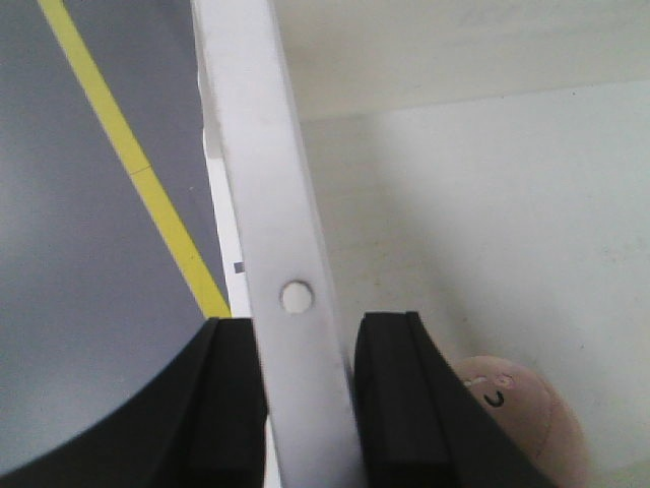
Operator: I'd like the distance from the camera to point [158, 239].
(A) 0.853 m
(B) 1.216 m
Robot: (B) 1.216 m
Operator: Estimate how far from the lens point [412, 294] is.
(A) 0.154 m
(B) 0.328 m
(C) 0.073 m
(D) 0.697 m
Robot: (B) 0.328 m
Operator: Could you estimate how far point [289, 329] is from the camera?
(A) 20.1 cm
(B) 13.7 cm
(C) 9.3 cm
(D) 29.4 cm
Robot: (C) 9.3 cm
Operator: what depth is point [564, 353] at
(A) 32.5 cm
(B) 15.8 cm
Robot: (A) 32.5 cm
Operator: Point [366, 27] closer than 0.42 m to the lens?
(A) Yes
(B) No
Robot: (A) Yes
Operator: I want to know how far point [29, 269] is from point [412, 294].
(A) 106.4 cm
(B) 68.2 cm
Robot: (A) 106.4 cm
